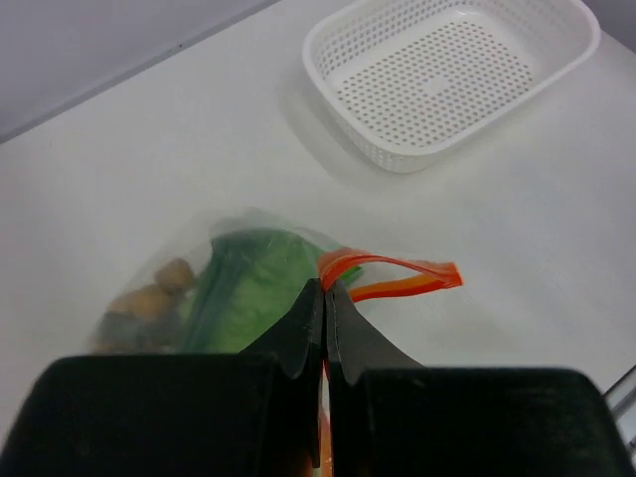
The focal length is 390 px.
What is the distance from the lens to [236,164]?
1.692 feet

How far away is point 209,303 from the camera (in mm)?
441

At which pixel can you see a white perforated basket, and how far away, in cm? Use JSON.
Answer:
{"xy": [338, 71], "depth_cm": 55.4}

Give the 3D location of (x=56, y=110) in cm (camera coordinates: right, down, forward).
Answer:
(-39.1, -18.8, 56.2)

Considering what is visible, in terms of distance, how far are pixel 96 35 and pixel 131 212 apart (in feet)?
0.845

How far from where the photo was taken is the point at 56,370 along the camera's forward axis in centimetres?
3.4

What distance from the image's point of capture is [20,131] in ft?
1.808

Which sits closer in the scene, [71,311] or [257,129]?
[71,311]

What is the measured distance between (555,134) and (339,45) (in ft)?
1.039

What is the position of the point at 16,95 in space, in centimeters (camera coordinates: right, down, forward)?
(-42.2, -19.7, 52.8)

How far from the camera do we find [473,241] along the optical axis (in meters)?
0.466

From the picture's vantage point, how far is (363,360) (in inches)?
2.97

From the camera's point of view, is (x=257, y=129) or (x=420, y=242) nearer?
(x=420, y=242)

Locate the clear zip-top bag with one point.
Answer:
(238, 273)

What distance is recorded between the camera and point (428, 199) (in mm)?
489

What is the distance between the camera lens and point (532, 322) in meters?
0.431

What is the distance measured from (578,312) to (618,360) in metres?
0.060

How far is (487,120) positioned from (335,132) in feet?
0.640

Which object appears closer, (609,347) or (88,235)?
(609,347)
